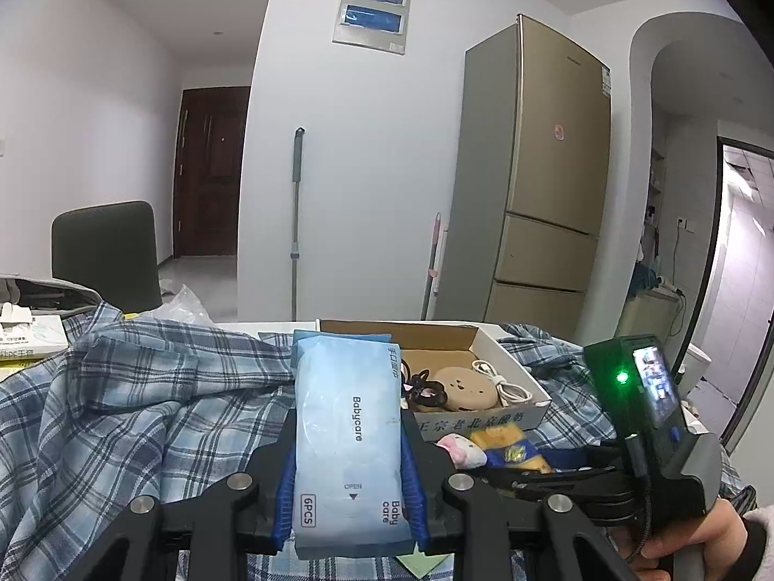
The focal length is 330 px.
Question: What does the light blue Babycare wipes pack @ <346, 388> measure across, in mm?
Answer: 32 millimetres.

Question: whats closer to the camera the blue plaid cloth @ <154, 407> or the light blue Babycare wipes pack @ <346, 388>
Answer: The light blue Babycare wipes pack.

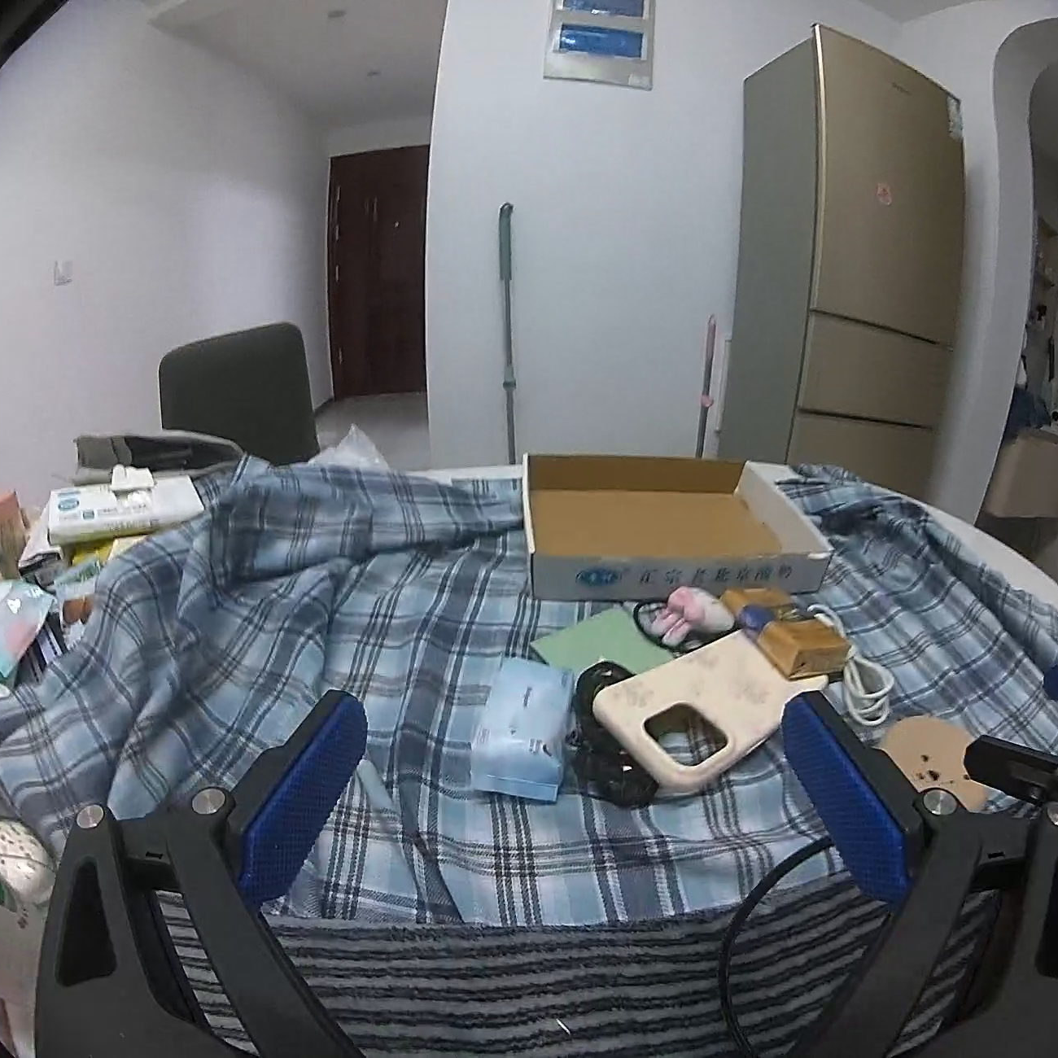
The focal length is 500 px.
Question: What does the blue tissue pack @ <518, 744> measure across, in mm?
Answer: 42 millimetres.

Question: whats closer to the camera the blue tissue pack @ <518, 744> or the cardboard box @ <614, 526>
Answer: The blue tissue pack.

